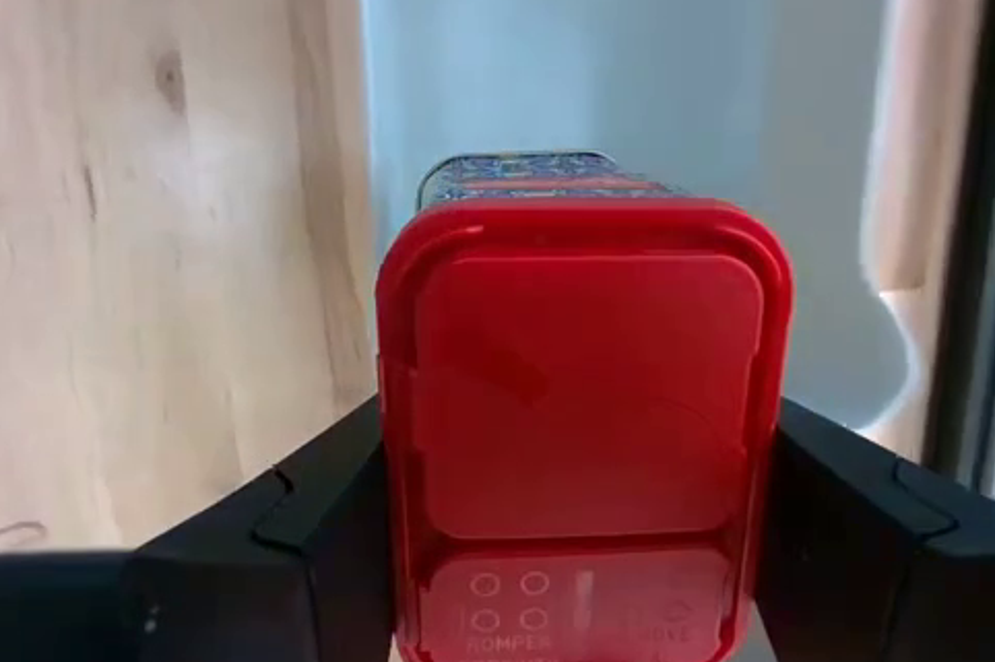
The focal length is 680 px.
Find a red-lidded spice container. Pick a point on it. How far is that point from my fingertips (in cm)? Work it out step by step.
Where the fingertips would meet: pixel (579, 417), depth: about 10.9 cm
Red-lidded spice container: pixel (570, 448), depth: about 7.6 cm
Forward = object depth - fingertip depth = 7.6 - 10.9 = -3.3 cm
Right of the fingertips: about -0.4 cm
Down from the fingertips: about -0.2 cm
Distance = sqrt(forward^2 + right^2 + down^2) = sqrt((-3.3)^2 + (-0.4)^2 + (-0.2)^2) = 3.3 cm
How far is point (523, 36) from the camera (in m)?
0.215
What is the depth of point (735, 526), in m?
0.082
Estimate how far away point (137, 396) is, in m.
0.222
